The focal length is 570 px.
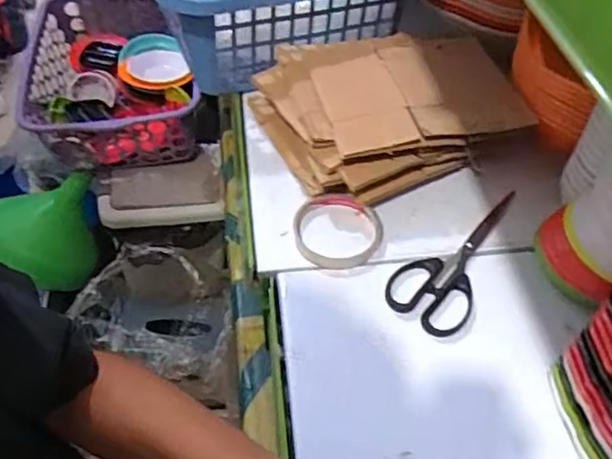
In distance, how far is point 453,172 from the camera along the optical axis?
1.963 ft

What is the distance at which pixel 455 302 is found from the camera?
50.0cm

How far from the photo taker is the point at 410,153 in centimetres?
54.7

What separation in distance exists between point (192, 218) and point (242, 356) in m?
0.506

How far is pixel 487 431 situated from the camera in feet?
1.403

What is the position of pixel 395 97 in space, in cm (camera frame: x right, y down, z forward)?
(8.7, -12.8, 55.4)

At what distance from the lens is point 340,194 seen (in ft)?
1.847

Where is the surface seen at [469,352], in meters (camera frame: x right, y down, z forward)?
(0.136, 0.102, 0.470)

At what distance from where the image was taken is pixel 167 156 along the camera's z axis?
3.590ft

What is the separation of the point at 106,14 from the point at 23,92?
0.433 m

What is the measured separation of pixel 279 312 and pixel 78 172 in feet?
2.521

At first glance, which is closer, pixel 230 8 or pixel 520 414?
pixel 520 414

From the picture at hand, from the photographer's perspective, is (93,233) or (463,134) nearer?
(463,134)

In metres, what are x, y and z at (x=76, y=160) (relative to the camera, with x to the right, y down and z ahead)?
(-0.424, -0.127, 1.080)

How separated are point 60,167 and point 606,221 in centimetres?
116.6

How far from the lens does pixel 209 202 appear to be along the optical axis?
3.499ft

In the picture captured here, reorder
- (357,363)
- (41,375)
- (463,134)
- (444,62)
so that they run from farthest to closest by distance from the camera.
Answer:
(444,62)
(463,134)
(357,363)
(41,375)

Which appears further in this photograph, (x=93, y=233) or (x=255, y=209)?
(x=93, y=233)

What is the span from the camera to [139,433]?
1.165 ft

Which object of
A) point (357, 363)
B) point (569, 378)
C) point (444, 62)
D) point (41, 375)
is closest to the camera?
point (41, 375)

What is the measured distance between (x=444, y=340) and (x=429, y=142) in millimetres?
187

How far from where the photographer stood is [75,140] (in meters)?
1.056

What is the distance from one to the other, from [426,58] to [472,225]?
19.1 cm
